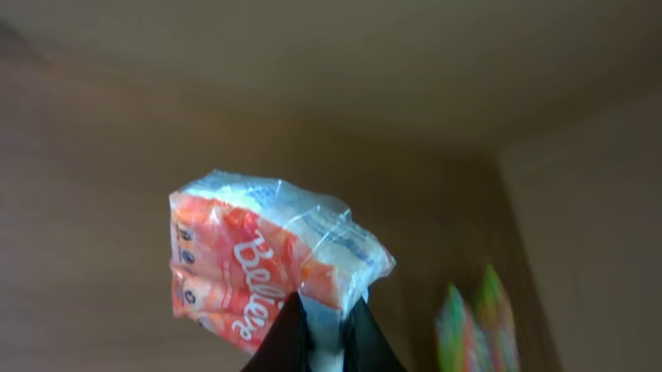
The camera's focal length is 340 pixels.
Input: which is deeper the point at (322, 281) or the point at (152, 246)
Answer in a sentence.
Output: Of the point at (322, 281) and the point at (152, 246), the one with the larger depth is the point at (152, 246).
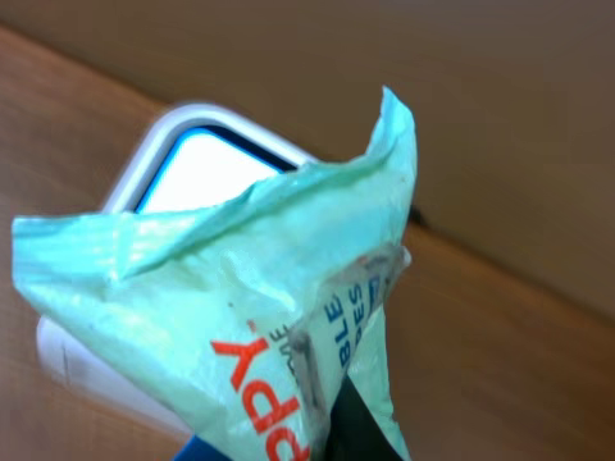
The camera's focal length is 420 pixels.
Input: which is deeper the point at (13, 359) or the point at (286, 124)
Answer in a sentence.
Output: Of the point at (13, 359) and the point at (286, 124), the one with the larger depth is the point at (286, 124).
